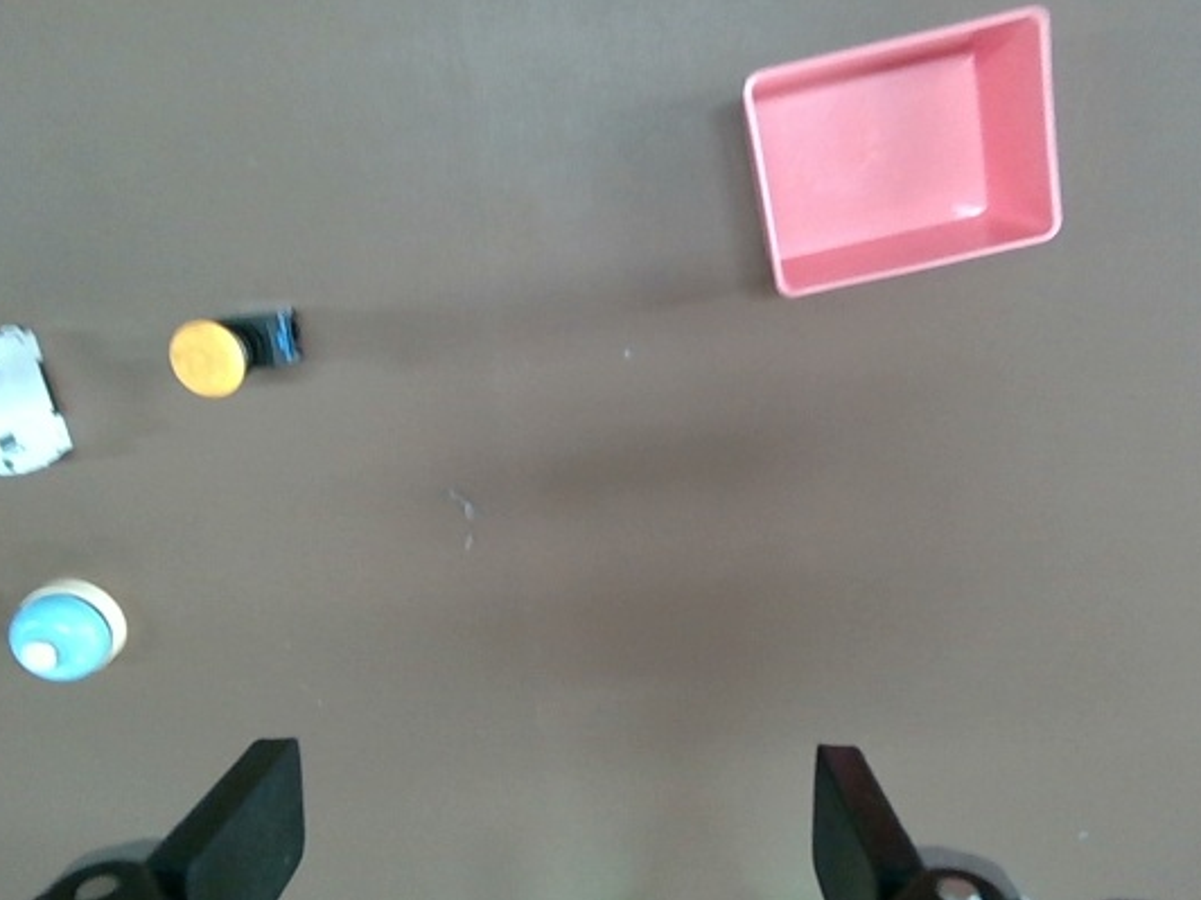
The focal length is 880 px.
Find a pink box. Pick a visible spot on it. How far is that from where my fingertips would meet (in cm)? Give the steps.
Where the fingertips would meet: pixel (566, 768), depth ≈ 16.4 cm
Pink box: pixel (906, 150), depth ≈ 48.6 cm
Forward = object depth − fingertip depth = 48.6 − 16.4 = 32.2 cm
Right of the fingertips ≈ 16.9 cm
Down from the fingertips ≈ -22.8 cm
Total distance = √(forward² + right² + down²) = √(32.2² + 16.9² + (-22.8)²) = 42.9 cm
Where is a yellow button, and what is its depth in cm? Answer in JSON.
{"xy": [220, 353], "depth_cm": 44.4}
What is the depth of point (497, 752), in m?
0.619
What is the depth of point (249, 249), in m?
0.504
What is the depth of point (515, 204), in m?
0.497
